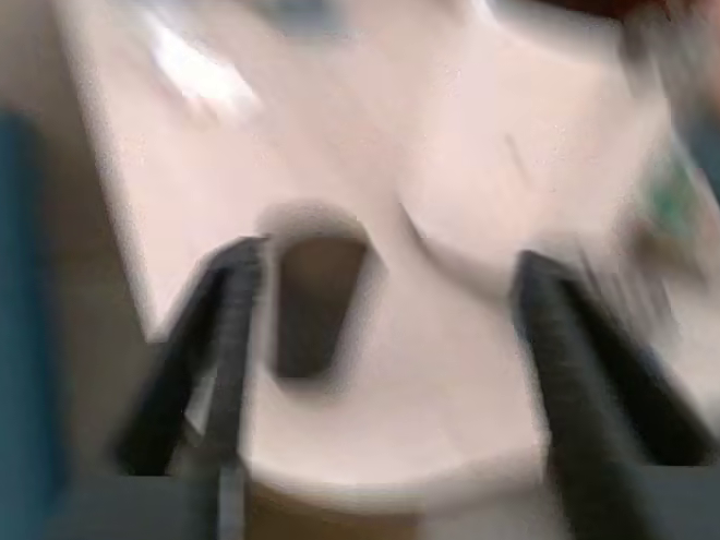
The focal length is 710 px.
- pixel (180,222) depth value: 0.676 m
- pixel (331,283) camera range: 0.471 m
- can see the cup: yes
